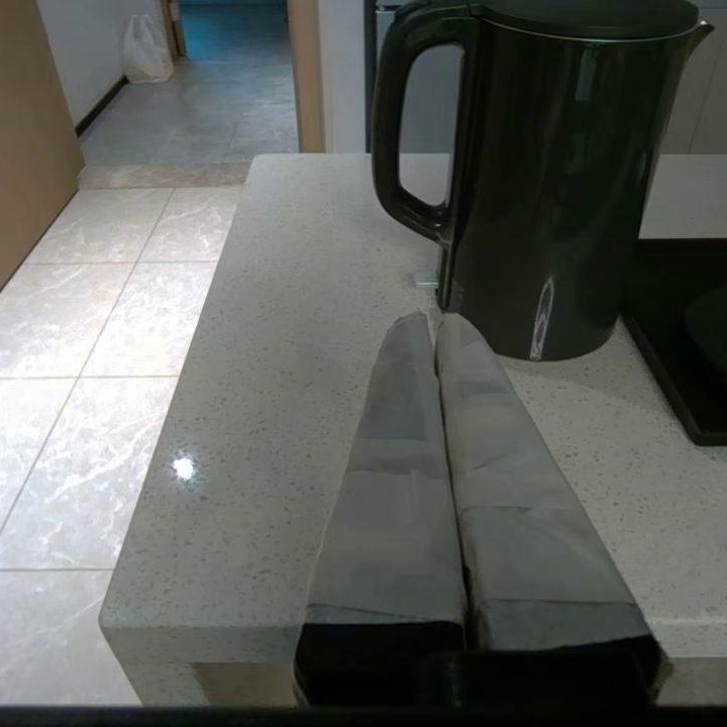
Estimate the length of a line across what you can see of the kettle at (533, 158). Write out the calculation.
Physical size ≈ 18.4 cm
Endpoints: (374, 106), (647, 195)
Size in pixels = sqrt((647 - 374)^2 + (195 - 106)^2) = 287 px
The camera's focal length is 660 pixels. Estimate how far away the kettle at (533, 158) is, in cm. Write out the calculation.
Depth = focal length * physical size / size in pixels = 660 * 18.4 / 287 = 42.3 cm
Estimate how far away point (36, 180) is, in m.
2.468
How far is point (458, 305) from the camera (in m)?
0.493
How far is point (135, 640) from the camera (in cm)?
33.0
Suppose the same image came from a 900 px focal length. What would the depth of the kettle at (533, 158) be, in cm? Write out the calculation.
Depth = focal length * physical size / size in pixels = 900 * 18.4 / 287 = 57.7 cm
